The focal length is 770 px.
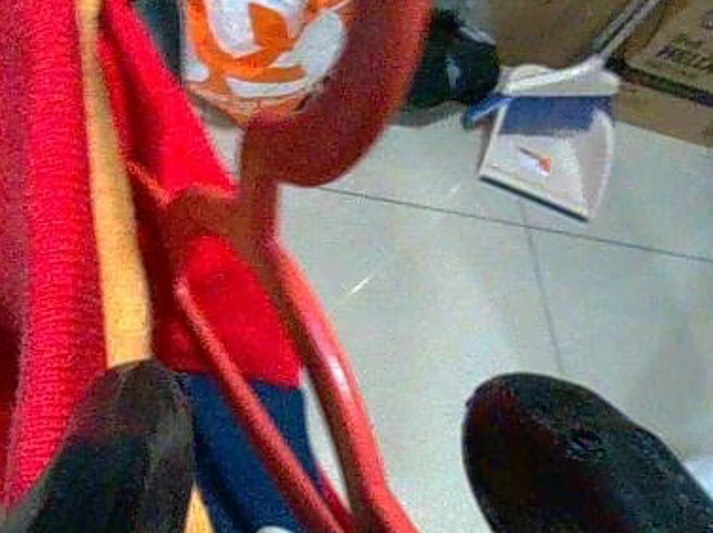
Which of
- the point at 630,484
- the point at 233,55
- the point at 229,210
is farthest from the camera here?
the point at 233,55

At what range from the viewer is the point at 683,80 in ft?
4.580

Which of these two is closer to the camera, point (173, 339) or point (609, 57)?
point (173, 339)

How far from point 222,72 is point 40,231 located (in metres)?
0.939

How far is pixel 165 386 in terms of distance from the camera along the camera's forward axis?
3.60 inches

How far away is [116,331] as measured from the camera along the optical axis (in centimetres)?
11.9

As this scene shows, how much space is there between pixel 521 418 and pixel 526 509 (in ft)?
0.034

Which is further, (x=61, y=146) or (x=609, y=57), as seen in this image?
(x=609, y=57)

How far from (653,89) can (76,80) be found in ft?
4.659

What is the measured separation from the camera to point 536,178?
1281 mm

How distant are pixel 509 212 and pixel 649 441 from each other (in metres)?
1.167

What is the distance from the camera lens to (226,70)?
100.7 cm

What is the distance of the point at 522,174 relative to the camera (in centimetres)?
127.2

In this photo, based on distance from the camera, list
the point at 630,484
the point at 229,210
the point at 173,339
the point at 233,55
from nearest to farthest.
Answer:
1. the point at 630,484
2. the point at 229,210
3. the point at 173,339
4. the point at 233,55

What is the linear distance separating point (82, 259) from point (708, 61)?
1.435 meters

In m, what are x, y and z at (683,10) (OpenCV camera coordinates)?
(0.503, -0.394, 1.281)

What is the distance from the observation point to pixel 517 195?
4.110 ft

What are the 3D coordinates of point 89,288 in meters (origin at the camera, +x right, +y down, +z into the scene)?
(-0.041, 0.003, 0.115)

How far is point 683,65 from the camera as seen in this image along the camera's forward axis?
4.493 ft

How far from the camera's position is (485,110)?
125.4 centimetres

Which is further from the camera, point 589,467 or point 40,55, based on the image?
point 40,55

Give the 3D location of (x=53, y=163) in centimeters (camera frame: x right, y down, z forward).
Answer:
(-4.9, -1.7, 12.1)
